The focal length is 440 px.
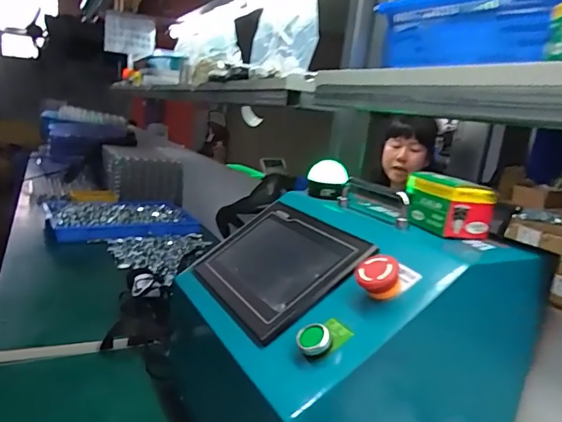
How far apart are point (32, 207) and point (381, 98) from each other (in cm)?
132.7

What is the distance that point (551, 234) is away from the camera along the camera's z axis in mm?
2123

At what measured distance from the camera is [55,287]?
0.913 m

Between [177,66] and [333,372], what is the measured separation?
150.9 cm

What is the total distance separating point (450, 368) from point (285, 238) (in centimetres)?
22.7

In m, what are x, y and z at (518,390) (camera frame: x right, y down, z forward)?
(0.249, 0.191, 0.493)

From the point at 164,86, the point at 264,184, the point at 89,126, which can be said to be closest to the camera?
the point at 264,184

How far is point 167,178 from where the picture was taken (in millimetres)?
1651

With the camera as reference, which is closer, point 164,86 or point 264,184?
point 264,184

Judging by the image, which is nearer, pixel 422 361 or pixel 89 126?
pixel 422 361

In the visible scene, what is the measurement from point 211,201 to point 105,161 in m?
0.421

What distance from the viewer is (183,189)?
169.8 centimetres

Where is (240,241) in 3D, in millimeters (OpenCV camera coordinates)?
(-54, 39, 573)

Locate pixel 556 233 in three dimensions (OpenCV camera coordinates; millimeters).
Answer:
(1231, 104, 2140)

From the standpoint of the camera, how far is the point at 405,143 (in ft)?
5.121

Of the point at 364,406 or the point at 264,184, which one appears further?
the point at 264,184

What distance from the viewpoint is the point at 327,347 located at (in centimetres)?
36.8

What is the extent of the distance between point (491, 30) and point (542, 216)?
1.985m

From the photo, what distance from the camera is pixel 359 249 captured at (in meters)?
0.455

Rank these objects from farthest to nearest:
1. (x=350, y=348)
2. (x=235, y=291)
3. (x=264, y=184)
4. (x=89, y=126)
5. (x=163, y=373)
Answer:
(x=89, y=126)
(x=264, y=184)
(x=163, y=373)
(x=235, y=291)
(x=350, y=348)

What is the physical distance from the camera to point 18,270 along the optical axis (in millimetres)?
1011

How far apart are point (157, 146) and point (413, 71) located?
5.904 ft

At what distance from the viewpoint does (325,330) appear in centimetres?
37.6
